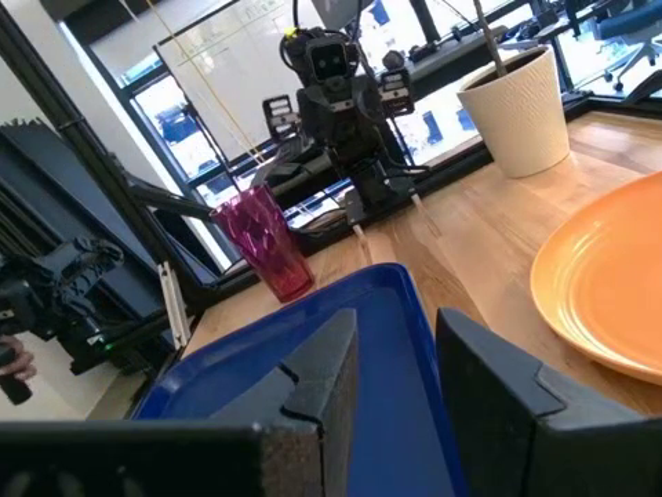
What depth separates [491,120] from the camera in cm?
57.7

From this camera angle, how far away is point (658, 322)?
0.946 ft

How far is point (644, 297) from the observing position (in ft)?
1.024

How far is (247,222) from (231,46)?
10.425ft

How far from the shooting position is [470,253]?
502 millimetres

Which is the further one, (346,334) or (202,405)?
(202,405)

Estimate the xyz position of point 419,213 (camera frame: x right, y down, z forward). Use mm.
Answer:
(139, -55, 690)

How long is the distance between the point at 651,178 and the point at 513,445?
0.414 metres

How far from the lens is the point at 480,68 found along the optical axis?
42.80 inches

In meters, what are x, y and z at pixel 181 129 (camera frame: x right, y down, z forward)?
(-1.189, -0.952, 3.617)

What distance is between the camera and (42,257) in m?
0.837

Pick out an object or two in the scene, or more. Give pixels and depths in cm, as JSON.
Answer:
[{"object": "cup", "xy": [265, 242], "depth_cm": 61.5}]

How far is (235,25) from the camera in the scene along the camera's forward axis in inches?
130.06

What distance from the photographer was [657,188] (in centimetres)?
37.3

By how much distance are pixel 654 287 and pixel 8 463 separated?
385mm

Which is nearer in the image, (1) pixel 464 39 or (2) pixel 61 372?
(1) pixel 464 39

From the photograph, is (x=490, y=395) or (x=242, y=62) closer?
(x=490, y=395)

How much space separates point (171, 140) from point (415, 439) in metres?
3.740
